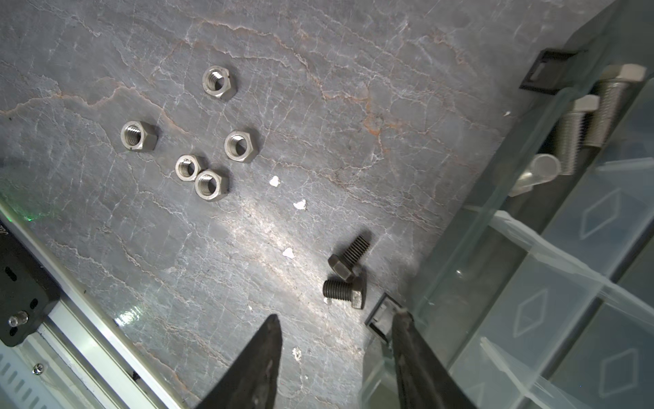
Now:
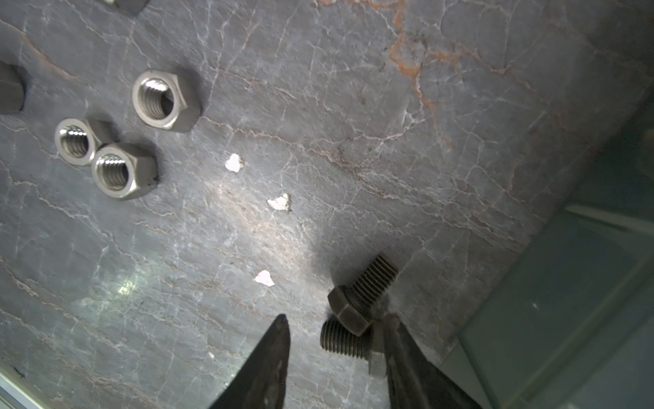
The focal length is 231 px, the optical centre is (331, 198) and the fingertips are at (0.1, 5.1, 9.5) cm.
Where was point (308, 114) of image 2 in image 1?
[319, 154]
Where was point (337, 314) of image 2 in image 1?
[332, 269]
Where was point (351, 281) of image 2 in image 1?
[343, 254]
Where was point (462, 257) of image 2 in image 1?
[409, 238]
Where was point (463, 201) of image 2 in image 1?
[408, 204]
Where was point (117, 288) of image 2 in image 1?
[193, 260]
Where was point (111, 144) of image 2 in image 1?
[207, 169]
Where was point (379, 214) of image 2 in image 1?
[359, 212]
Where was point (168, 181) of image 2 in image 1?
[234, 191]
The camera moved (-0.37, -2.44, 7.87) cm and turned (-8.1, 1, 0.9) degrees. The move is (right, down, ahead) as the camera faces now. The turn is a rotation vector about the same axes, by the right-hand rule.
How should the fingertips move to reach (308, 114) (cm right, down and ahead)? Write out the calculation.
Same point in image 1: (319, 154)
Lens distortion: small
With the camera's turn undone = (319, 154) rotated by (8.1, -1, -0.9) degrees = (313, 119)
Parallax in x = 313 − 308 = 5 px, too small to triangulate
Depth by eye ≈ 11.0 cm
Right of the camera ≈ -1.1 cm
Down from the camera ≈ -3.8 cm
Offset = (right, down, depth) − fingertips = (-1.1, -3.8, 11.0) − (0.1, 5.1, 9.5) = (-1.2, -8.9, 1.5) cm
Between the fingers? no
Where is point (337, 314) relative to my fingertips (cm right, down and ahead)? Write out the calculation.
Same point in image 1: (332, 269)
Lens distortion: small
With the camera's turn undone = (332, 269) rotated by (8.1, -1, -0.9) degrees = (329, 235)
Parallax in y = 235 − 314 = -79 px
Pixels from centre = 235 − 198 = 37 px
Depth = (focal length × move down − pixels from centre × move ahead) / parallax = (231 × (-2.44) − 37 × 7.87) / (-79) = (-563.64 − 291.19) / (-79) = -854.83 / (-79) = 10.8 cm
Right of the camera ≈ 0.3 cm
Down from the camera ≈ 5.1 cm
Offset = (right, down, depth) − fingertips = (0.3, 5.1, 10.8) − (0.1, 5.1, 9.5) = (0.2, 0.0, 1.3) cm
Between the fingers? maybe
